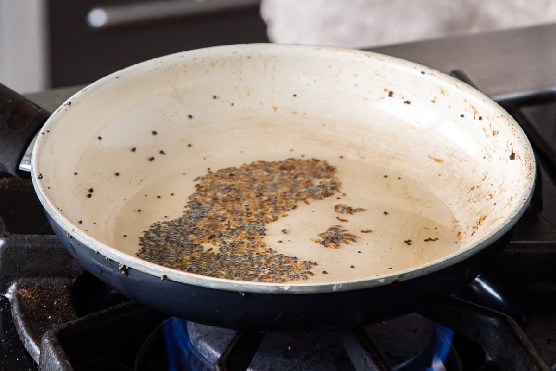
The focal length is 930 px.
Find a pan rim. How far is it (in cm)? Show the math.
Pixel: (303, 285)
Edges: (35, 188), (533, 188)
Apparent span = 533 − 35 = 498 px
Real span ≈ 22.3 cm
Depth = focal length × real span ÷ apparent span = 930 × 22.3 ÷ 498 = 41.6 cm
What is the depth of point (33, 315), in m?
0.484
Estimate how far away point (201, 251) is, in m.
0.518
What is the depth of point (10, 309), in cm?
49.8
